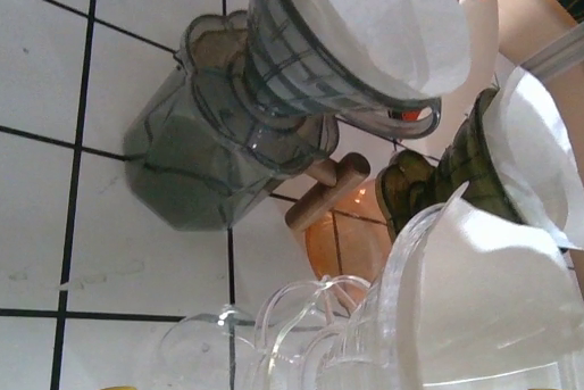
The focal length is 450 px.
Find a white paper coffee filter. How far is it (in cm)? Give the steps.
Position in the image: (525, 130)
Edges: (509, 77), (559, 245)
Size in the image = sqrt((559 - 509)^2 + (245 - 77)^2) = 175 px
Actual size: about 9.9 cm
Depth = focal length * actual size / size in the image = 450 * 9.9 / 175 = 25.5 cm
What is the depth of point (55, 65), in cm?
27.2
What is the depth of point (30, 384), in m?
0.213
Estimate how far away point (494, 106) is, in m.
0.240
